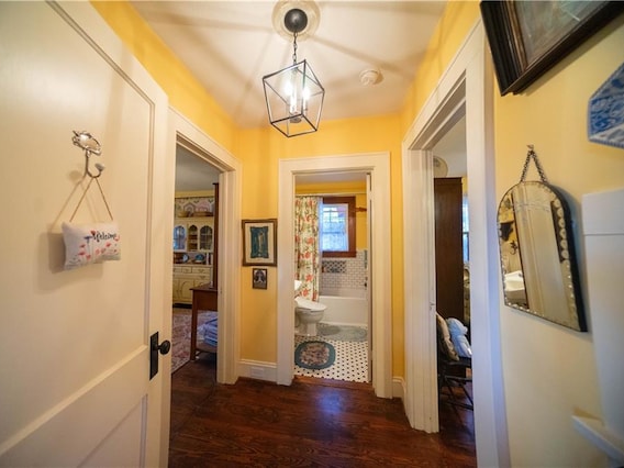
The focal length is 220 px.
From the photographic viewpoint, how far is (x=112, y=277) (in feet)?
2.19

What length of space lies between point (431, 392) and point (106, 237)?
1.98 meters

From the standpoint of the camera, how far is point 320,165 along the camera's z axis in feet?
6.30

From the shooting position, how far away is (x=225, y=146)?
1.78m

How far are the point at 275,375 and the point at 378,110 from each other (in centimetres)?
240

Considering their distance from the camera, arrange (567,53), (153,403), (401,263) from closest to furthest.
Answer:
(567,53)
(153,403)
(401,263)

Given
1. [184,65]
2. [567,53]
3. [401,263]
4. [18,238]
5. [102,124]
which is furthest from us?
[401,263]

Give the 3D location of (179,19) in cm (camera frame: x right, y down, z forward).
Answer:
(-62, -100, 99)

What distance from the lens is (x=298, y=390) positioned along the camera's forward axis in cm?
186

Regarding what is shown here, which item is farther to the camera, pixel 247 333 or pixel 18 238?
pixel 247 333

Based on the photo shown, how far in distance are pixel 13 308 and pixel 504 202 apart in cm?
125

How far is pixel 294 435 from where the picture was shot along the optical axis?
1.44 meters

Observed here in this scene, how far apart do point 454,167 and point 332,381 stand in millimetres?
2900

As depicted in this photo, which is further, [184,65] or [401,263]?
[401,263]

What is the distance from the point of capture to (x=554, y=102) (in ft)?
1.86

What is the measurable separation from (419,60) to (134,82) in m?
1.43

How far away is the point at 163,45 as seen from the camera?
1.11 m

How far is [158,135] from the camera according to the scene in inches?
35.1

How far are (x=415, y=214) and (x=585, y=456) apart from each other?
1.24 m

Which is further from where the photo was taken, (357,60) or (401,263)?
(401,263)

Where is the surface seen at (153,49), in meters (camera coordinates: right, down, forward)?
(-0.80, -0.91, 1.04)

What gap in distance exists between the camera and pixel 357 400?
5.84 ft

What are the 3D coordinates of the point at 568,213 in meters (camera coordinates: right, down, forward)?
(0.56, -0.04, 0.53)
